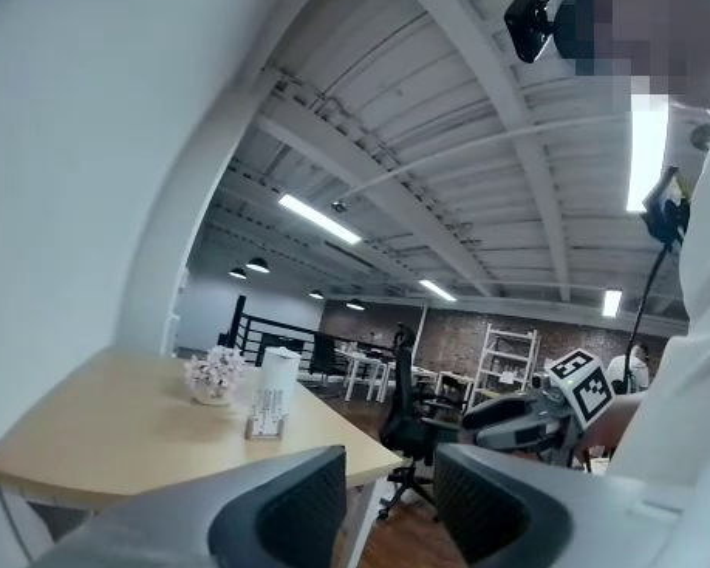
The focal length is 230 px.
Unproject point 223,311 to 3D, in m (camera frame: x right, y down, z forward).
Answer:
(-2.490, 0.461, 4.185)

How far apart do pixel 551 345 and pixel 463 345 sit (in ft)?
5.703

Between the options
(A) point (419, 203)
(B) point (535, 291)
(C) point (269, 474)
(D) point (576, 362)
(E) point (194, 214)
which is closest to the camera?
(C) point (269, 474)

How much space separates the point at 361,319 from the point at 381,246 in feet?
4.851

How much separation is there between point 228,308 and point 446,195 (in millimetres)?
4095

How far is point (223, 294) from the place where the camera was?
13.853 ft

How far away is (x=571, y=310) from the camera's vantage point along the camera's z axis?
338.0 cm

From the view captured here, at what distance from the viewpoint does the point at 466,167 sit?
2.148 metres

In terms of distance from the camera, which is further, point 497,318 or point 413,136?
point 497,318

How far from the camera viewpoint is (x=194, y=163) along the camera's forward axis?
1283 mm

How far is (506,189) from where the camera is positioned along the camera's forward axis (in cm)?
218.9

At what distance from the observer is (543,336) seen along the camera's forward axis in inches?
139.92

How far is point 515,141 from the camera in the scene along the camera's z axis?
57.61 inches

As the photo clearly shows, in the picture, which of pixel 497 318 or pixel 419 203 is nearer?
pixel 419 203

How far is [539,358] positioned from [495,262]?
2054 millimetres

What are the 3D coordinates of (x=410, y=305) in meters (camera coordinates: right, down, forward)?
(1.136, 0.430, 4.685)

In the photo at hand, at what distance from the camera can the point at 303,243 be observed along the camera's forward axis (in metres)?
4.427

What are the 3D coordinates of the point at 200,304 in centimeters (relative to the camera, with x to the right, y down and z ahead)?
(-283.7, 28.5, 396.6)

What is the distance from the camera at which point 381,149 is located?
7.413ft

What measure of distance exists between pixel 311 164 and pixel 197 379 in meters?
2.605

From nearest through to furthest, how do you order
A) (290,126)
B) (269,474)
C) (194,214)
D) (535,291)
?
1. (269,474)
2. (194,214)
3. (290,126)
4. (535,291)

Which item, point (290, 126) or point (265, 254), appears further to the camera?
point (265, 254)

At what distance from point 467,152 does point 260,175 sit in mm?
2506
